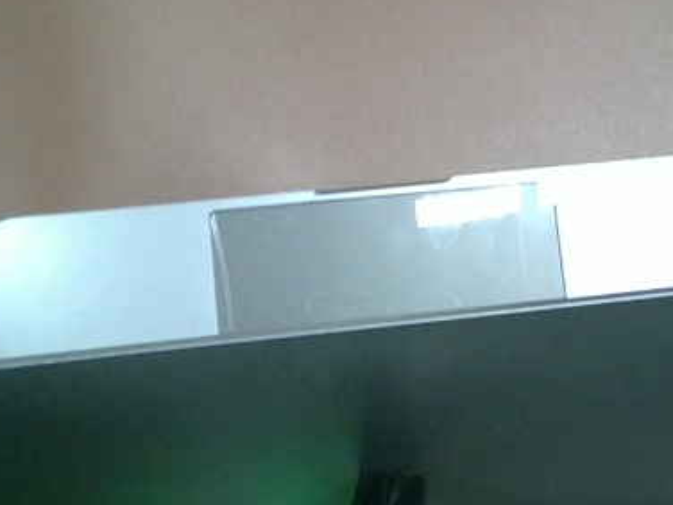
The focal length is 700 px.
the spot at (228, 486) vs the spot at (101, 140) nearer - the spot at (228, 486)
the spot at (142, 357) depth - 13.0 cm
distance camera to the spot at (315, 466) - 14.6 cm
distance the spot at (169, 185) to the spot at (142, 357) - 16.7 cm
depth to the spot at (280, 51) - 28.8 cm
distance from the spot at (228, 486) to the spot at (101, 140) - 18.4 cm
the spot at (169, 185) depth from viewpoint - 28.7 cm
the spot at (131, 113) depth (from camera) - 29.1 cm
